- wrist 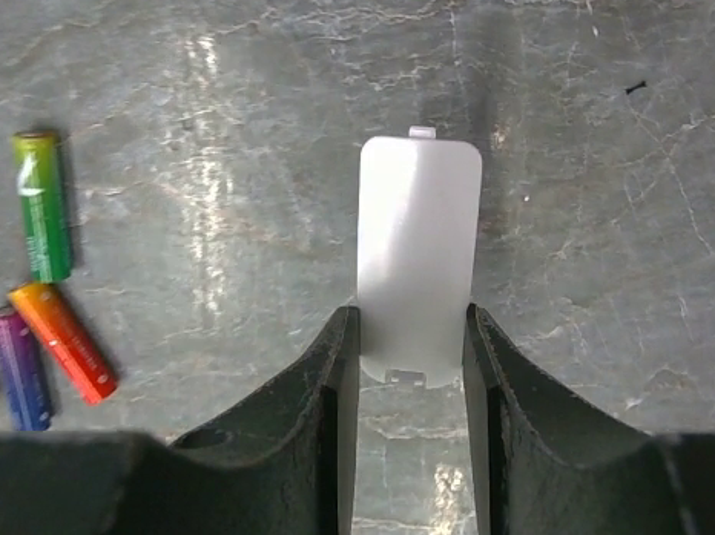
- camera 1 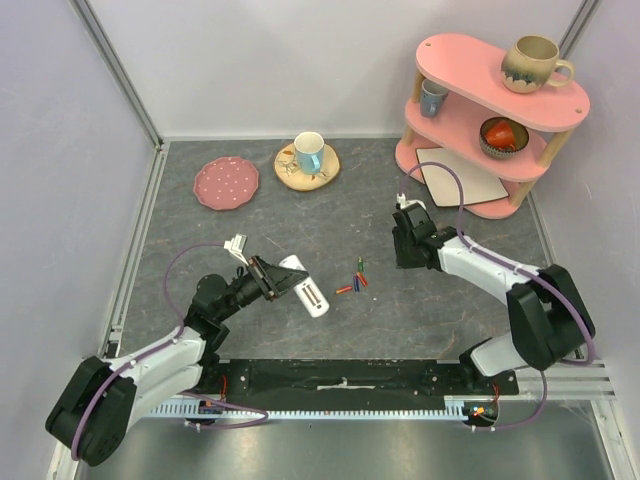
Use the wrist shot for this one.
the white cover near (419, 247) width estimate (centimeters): 3
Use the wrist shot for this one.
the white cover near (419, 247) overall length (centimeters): 6
